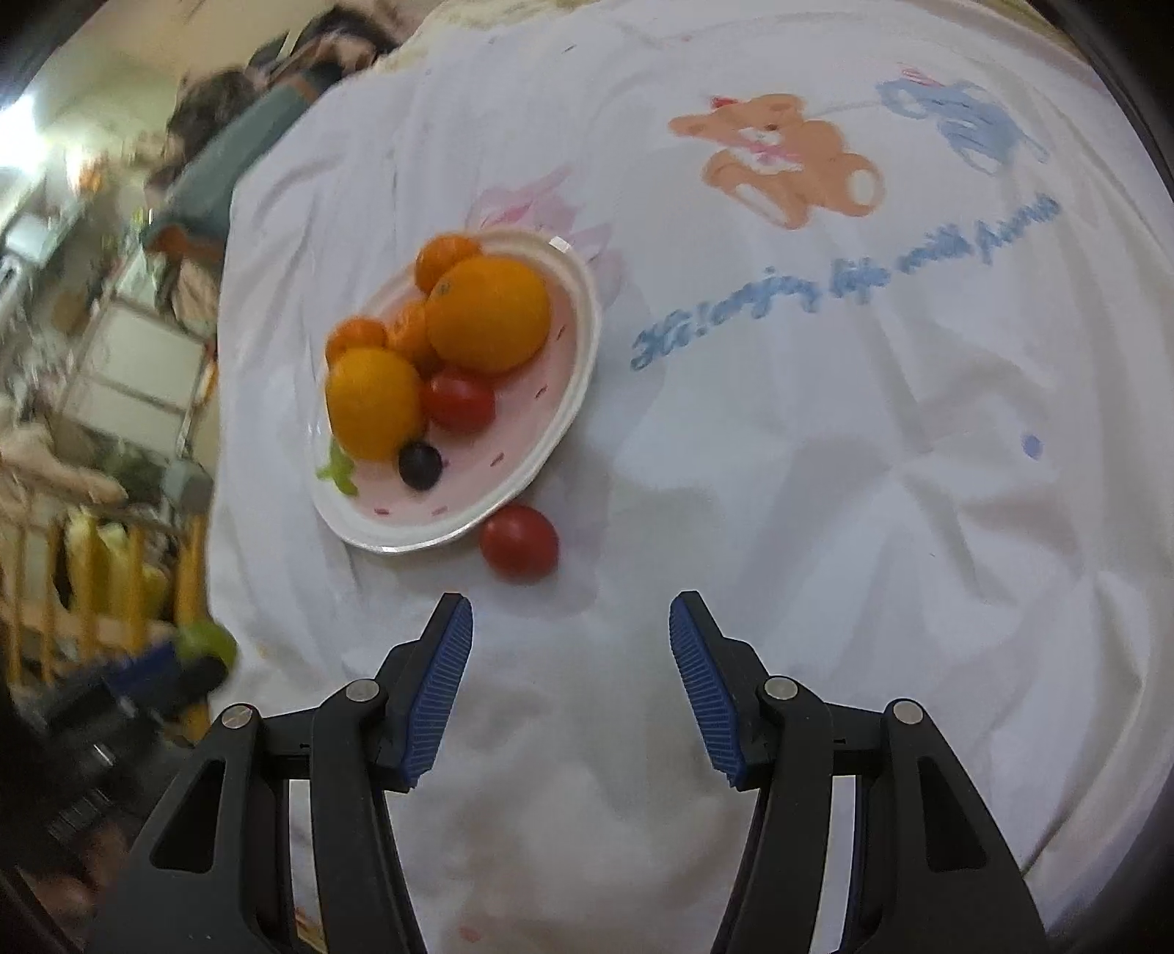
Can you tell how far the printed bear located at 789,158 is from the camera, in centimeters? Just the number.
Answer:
17.8
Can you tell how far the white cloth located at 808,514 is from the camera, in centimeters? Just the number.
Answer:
14.1
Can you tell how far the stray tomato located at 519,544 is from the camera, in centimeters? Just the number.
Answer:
17.8
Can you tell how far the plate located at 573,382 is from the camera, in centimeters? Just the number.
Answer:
18.8
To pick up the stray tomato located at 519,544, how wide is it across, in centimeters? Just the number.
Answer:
3.2
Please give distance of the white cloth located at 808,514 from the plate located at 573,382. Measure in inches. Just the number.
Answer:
4.2
